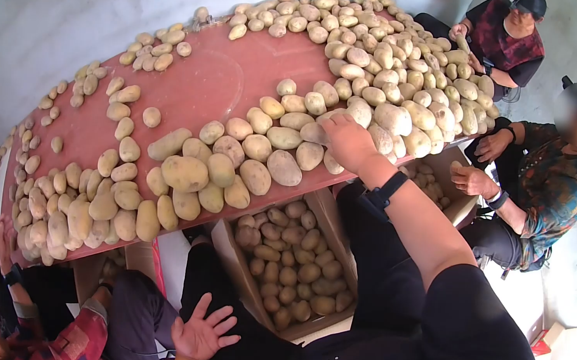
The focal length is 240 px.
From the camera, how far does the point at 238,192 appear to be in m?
0.463

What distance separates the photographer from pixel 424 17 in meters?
0.891

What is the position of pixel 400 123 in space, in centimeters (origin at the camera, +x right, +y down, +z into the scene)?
(25.0, -12.7, 48.0)

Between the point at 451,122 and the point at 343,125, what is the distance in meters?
0.331

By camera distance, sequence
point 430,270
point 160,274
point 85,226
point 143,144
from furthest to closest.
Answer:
point 160,274
point 143,144
point 85,226
point 430,270

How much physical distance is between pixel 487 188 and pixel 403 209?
38.5cm

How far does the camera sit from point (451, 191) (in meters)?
0.876

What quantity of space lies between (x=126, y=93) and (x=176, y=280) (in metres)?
0.692

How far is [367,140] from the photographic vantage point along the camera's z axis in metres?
0.406

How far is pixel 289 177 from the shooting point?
48.2 centimetres

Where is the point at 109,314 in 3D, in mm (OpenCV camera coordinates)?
(-450, 336, 402)

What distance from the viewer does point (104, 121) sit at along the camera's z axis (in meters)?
0.558

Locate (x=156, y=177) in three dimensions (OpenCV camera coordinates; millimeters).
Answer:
(-286, -8, 462)

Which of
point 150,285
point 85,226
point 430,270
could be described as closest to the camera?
point 430,270

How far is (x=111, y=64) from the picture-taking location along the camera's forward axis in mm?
658

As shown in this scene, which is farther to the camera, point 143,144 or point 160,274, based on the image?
point 160,274

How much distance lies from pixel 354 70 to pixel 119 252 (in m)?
1.050

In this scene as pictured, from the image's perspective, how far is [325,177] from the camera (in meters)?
0.534

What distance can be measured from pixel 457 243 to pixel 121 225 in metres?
0.609

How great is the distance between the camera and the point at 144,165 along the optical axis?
519 millimetres

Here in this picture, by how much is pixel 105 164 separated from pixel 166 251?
0.489 m

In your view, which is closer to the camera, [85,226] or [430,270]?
[430,270]

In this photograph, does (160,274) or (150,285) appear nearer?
(150,285)
